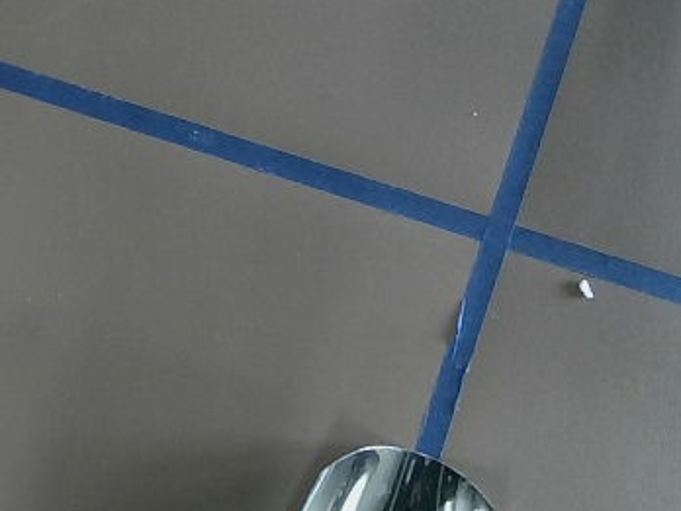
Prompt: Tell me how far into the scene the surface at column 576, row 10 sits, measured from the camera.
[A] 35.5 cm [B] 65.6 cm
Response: [A] 35.5 cm

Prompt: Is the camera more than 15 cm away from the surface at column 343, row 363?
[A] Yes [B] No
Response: [A] Yes

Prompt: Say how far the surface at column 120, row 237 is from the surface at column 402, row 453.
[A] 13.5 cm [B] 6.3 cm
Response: [A] 13.5 cm

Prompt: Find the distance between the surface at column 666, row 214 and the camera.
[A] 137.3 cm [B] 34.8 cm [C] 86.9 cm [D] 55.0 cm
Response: [B] 34.8 cm

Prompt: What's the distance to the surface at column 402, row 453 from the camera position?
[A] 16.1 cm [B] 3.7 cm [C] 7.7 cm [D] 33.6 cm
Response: [D] 33.6 cm

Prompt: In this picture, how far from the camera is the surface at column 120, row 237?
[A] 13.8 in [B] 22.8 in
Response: [A] 13.8 in

